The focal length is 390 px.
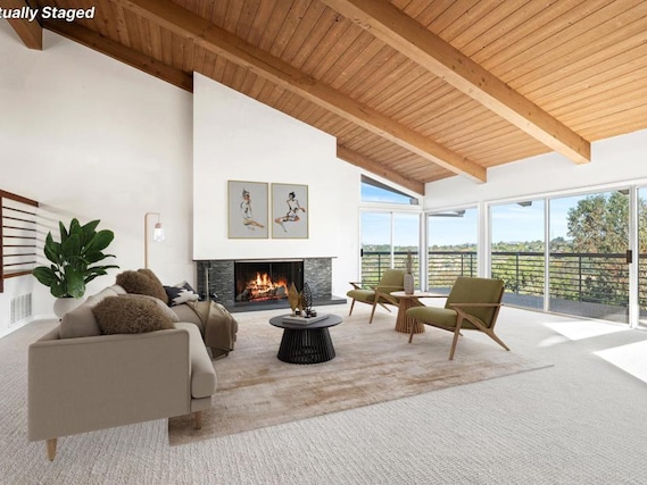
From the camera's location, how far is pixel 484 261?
743 centimetres

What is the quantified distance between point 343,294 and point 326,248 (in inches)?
47.7

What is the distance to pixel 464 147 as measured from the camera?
6541 millimetres

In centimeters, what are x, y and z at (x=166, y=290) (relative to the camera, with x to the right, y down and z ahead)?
(-178, 54, 440)

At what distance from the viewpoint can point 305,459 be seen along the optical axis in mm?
2016

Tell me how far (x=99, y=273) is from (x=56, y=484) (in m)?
4.26

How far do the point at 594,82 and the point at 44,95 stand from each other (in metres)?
7.36

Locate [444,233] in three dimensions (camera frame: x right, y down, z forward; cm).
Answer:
(264, -20, 846)

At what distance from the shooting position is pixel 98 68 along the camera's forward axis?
6105mm

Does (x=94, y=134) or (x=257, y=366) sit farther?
(x=94, y=134)

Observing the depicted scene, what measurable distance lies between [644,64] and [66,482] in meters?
5.64

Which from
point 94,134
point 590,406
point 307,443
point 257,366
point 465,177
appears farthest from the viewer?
point 465,177

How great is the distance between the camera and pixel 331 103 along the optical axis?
5659 mm

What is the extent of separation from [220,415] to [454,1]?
4.00 meters

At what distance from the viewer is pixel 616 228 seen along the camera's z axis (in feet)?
17.7

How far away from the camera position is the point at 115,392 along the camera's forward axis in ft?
6.84

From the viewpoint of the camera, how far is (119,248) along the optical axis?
6.23 meters

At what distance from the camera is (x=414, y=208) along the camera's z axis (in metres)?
8.74

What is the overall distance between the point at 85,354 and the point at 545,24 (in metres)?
4.53

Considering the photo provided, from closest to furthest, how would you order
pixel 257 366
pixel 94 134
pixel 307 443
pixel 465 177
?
1. pixel 307 443
2. pixel 257 366
3. pixel 94 134
4. pixel 465 177

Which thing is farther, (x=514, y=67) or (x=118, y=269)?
(x=118, y=269)

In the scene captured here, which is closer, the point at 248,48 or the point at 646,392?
the point at 646,392

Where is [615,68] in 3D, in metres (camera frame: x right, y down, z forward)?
(3.03, -1.80, 3.99)
